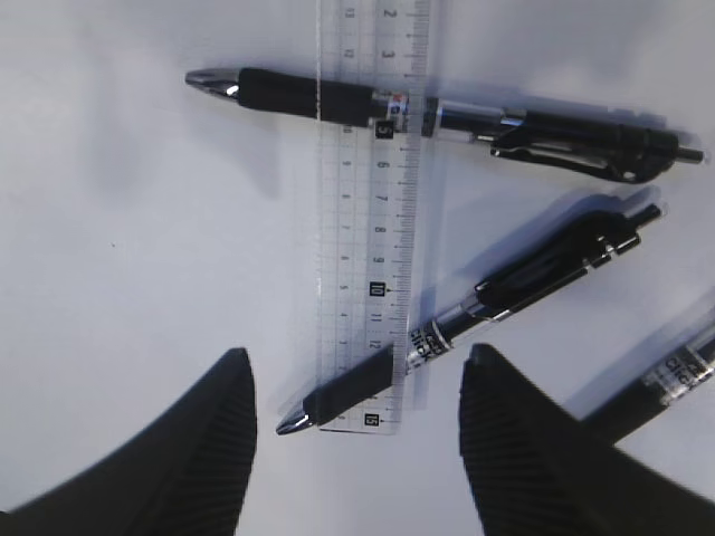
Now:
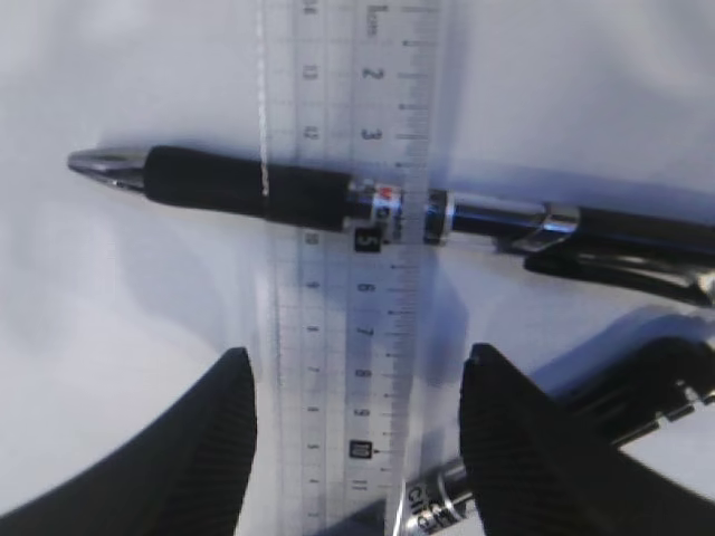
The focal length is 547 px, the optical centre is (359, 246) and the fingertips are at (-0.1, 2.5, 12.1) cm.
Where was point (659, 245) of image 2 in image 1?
[581, 136]
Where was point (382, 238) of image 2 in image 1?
[394, 128]
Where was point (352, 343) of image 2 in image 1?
[373, 207]
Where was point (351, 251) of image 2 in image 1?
[373, 138]
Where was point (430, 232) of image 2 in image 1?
[426, 125]
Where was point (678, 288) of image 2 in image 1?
[597, 169]
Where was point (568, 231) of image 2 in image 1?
[517, 124]
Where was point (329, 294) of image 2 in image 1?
[357, 170]
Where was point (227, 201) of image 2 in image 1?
[293, 103]
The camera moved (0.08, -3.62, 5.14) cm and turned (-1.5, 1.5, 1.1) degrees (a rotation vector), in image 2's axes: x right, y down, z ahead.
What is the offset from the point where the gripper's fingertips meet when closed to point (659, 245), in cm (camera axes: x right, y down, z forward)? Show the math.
Match in image 1: (581, 136)
Lens distortion: small
Corrected for the turn = (581, 136) rotated by (1.5, -1.5, -1.1) degrees = (563, 118)
Shift in y = 118 − 245 = -127 px
Pixels from centre = 118 − 246 = -128 px
Depth = (focal length × move down − pixels from centre × move ahead) ÷ shift = (547 × (-3.62) − (-128) × 5.14) ÷ (-127) = (-1980.14 − (-657.92)) ÷ (-127) = -1322.22 ÷ (-127) = 10.4 cm
Right of the camera = (x − centre x) × depth ÷ focal length = (659 − 359) × 10.4 ÷ 547 = 5.7 cm
Down from the camera = (y − centre y) × depth ÷ focal length = (245 − 246) × 10.4 ÷ 547 = 0.0 cm
From the fingertips = (right, down, depth) − fingertips = (5.7, 0.0, 10.4) − (-0.1, 2.5, 12.1) = (5.8, -2.5, -1.7) cm
Is that point where the fingertips would close? no
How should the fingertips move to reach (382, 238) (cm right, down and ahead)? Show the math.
Match in image 1: (394, 128)
Lens distortion: small
Corrected for the turn = (394, 128) rotated by (1.5, -1.5, -1.1) degrees = (377, 113)
Shift in y = 113 − 238 = -125 px
Pixels from centre = 113 − 246 = -133 px
Depth = (focal length × move down − pixels from centre × move ahead) ÷ shift = (547 × (-3.62) − (-133) × 5.14) ÷ (-125) = (-1980.14 − (-683.62)) ÷ (-125) = -1296.52 ÷ (-125) = 10.4 cm
Right of the camera = (x − centre x) × depth ÷ focal length = (382 − 359) × 10.4 ÷ 547 = 0.4 cm
Down from the camera = (y − centre y) × depth ÷ focal length = (238 − 246) × 10.4 ÷ 547 = -0.2 cm
From the fingertips = (right, down, depth) − fingertips = (0.4, -0.2, 10.4) − (-0.1, 2.5, 12.1) = (0.5, -2.7, -1.7) cm
Is that point where the fingertips would close? no
